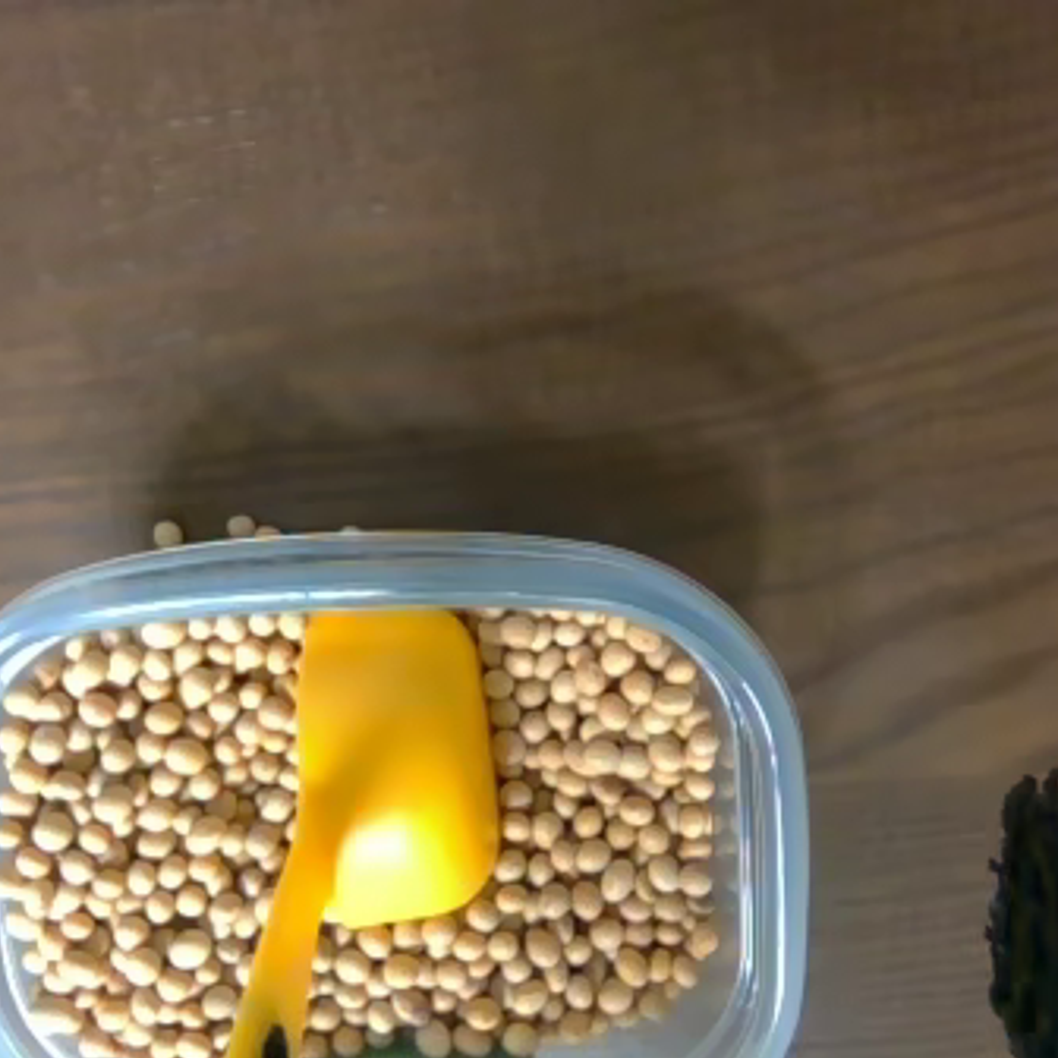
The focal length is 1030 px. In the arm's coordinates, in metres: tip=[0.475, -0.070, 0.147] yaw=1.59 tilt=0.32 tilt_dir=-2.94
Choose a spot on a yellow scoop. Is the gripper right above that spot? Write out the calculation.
Yellow scoop: at (388, 773)
Going straight down, the gripper lands at: (480, 681)
Error right in the image ≈ -0.015 m
Error up in the image ≈ -0.012 m
Image right, in the arm's axes = (cos(yaw), sin(yaw)) = (cos(1.59), sin(1.59)) = (-0.019, 1.000)
Image up, in the arm's axes = (-sin(yaw), cos(yaw)) = (-1.000, -0.019)
Move = error right × image right + error up × image up = -0.015 × (-0.019, 1.000) + (-0.012) × (-1.000, -0.019) = (0.012, -0.015) m
New position = tip + move = (0.475, -0.070) + (0.012, -0.015) = (0.487, -0.085) m
Distance to move = √(0.012² + (-0.015)²) = 0.019 m
Lined up (within 0.02 m)? 0.019 < 0.02, so yes
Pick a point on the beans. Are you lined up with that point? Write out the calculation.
Beans: at (615, 823)
Going straight down, the gripper lands at: (480, 681)
Error right in the image ≈ 0.027 m
Error up in the image ≈ -0.029 m
Image right, in the arm's axes = (cos(yaw), sin(yaw)) = (cos(1.59), sin(1.59)) = (-0.019, 1.000)
Image up, in the arm's axes = (-sin(yaw), cos(yaw)) = (-1.000, -0.019)
Move = error right × image right + error up × image up = 0.027 × (-0.019, 1.000) + (-0.029) × (-1.000, -0.019) = (0.028, 0.028) m
New position = tip + move = (0.475, -0.070) + (0.028, 0.028) = (0.503, -0.042) m
Distance to move = √(0.028² + 0.028²) = 0.040 m
Lined up (within 0.02 m)? 0.040 ≥ 0.02, so no
